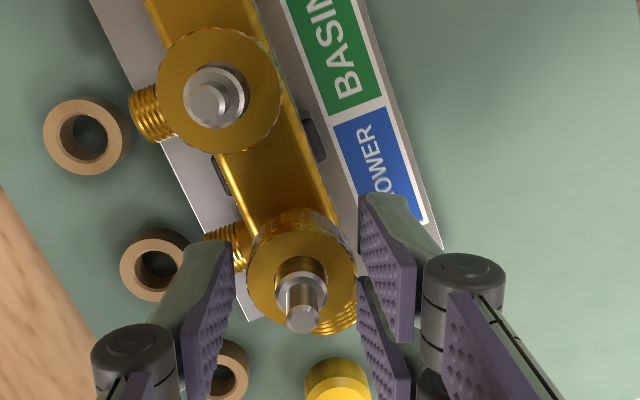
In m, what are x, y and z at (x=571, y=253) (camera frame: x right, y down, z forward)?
(0.113, 0.024, 0.219)

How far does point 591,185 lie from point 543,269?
42mm

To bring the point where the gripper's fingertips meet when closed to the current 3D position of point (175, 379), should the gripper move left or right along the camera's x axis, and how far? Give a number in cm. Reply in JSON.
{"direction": "left", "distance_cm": 2.2}

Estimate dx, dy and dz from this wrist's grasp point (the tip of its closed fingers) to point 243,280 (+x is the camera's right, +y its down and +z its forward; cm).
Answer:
(-2.7, 0.9, 7.9)

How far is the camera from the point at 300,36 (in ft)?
0.59

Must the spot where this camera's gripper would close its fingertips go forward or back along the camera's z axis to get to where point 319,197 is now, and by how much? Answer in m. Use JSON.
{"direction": "forward", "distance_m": 0.032}

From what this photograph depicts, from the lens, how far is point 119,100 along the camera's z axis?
18.6 cm

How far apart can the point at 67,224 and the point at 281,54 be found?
0.368 feet

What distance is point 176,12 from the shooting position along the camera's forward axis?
0.14 m

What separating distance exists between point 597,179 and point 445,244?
70mm

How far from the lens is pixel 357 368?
0.22 meters

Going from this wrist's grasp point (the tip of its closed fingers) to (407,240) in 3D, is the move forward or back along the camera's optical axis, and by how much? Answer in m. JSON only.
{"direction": "back", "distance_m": 0.024}

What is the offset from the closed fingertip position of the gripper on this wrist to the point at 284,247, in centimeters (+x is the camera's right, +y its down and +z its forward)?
(-0.4, -1.2, 0.5)

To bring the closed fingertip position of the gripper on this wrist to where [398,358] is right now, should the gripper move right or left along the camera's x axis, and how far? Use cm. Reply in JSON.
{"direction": "right", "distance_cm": 2.4}

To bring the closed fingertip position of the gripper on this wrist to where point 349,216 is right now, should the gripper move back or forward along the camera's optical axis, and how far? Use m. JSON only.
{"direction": "forward", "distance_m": 0.074}

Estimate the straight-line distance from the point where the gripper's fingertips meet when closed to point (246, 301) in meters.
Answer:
0.09

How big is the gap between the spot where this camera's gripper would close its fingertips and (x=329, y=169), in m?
0.08

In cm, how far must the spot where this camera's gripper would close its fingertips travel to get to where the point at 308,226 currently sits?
1.9

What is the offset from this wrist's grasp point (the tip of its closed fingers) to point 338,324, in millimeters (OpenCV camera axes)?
(13, 20, 49)

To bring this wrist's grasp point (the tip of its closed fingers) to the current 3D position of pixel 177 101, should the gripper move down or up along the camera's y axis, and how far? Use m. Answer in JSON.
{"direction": "up", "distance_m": 0.049}
